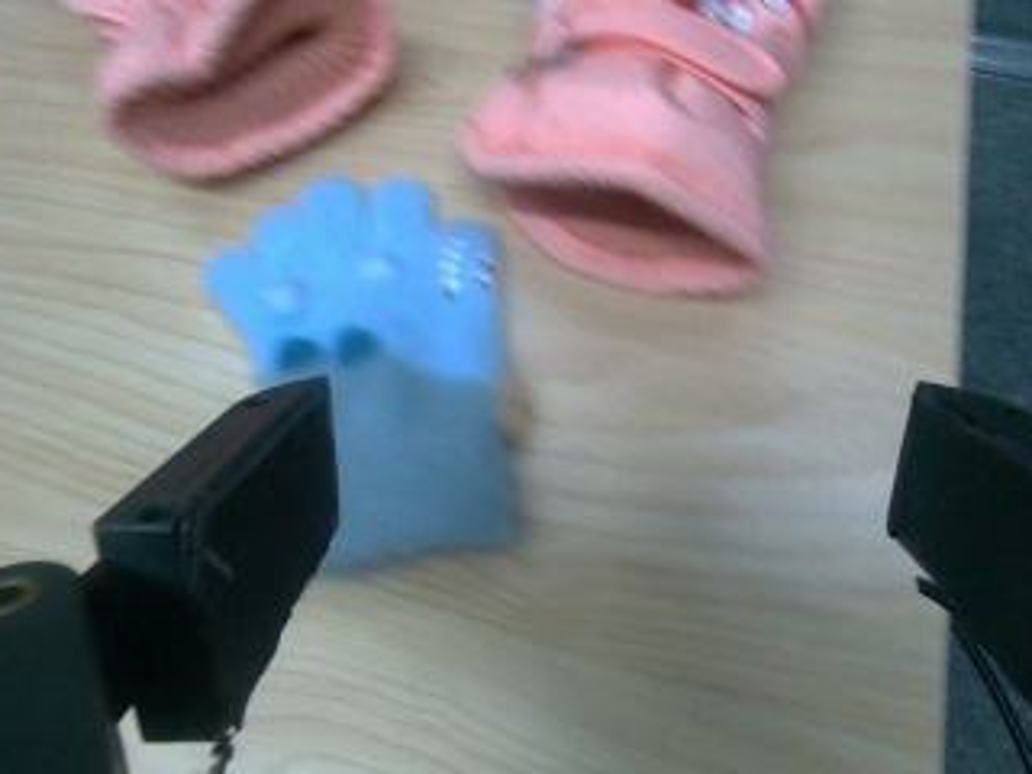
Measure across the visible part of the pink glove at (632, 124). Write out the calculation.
Actual span ≈ 8.2 cm
Edges: (487, 94), (765, 152)
Span in pixels = sqrt((765 - 487)^2 + (152 - 94)^2) = 284 px
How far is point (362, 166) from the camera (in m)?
0.245
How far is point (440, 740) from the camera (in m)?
0.166
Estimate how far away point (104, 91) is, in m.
0.209
